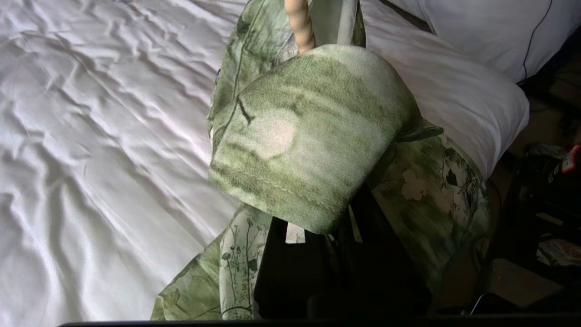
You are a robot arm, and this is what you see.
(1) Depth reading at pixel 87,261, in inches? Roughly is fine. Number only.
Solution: 11
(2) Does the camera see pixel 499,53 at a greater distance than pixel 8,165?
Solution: Yes
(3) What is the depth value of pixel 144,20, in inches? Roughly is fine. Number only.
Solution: 20
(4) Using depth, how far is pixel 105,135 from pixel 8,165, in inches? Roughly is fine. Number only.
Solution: 4
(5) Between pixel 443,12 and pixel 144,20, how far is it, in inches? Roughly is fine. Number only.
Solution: 38
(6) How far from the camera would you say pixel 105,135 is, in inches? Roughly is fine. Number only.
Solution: 15
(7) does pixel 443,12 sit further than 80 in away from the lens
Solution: No
